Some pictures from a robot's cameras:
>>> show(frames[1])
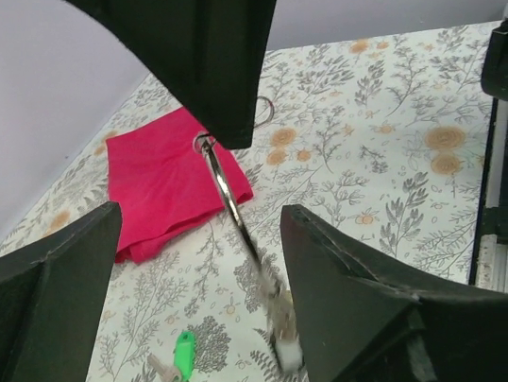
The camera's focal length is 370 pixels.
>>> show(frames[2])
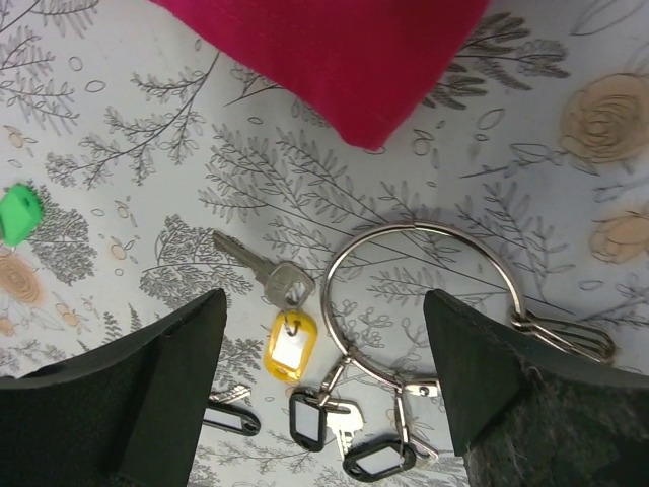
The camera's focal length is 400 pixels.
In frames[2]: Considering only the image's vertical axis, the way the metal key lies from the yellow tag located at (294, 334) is down.
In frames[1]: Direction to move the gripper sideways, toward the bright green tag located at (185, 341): left.
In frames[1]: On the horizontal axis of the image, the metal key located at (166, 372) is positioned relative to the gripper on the left.
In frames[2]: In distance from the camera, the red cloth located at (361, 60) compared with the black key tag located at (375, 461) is closer.
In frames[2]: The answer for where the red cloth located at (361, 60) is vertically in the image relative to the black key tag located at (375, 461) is up.
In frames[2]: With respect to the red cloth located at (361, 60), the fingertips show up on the left side of the frame.
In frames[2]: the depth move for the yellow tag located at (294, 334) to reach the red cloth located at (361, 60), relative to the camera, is closer
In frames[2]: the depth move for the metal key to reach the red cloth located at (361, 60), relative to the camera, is closer
